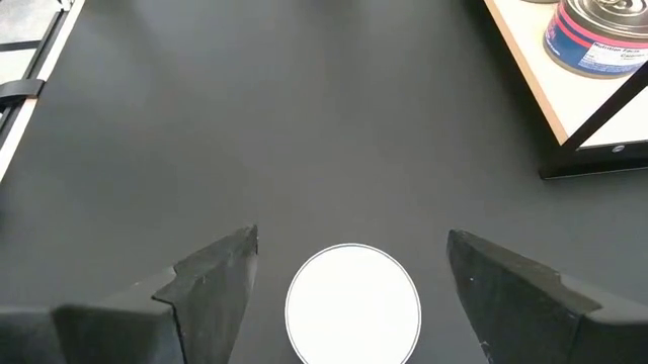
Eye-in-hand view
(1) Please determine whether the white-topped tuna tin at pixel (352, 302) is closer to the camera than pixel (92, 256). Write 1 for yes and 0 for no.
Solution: 1
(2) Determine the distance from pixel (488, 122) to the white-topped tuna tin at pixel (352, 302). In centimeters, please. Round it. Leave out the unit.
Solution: 21
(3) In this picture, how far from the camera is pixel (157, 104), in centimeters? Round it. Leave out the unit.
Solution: 35
